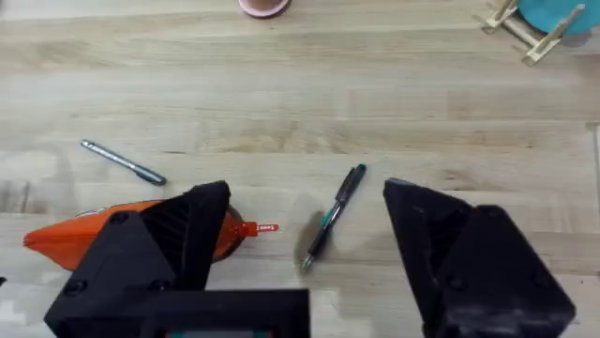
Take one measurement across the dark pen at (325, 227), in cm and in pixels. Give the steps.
True span ≈ 14.6 cm
Opposite edges: (302, 269), (361, 163)
Span in the image = sqrt((361 - 302)^2 + (269 - 163)^2) = 121 px
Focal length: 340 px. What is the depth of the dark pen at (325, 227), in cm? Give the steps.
Distance = focal length * true span / span in the image = 340 * 14.6 / 121 = 41.0 cm
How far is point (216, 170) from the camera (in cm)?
45.6
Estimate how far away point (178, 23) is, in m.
0.529
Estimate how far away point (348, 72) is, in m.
0.470
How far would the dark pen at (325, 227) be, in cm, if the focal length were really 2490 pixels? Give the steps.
Distance = focal length * true span / span in the image = 2490 * 14.6 / 121 = 300.4 cm
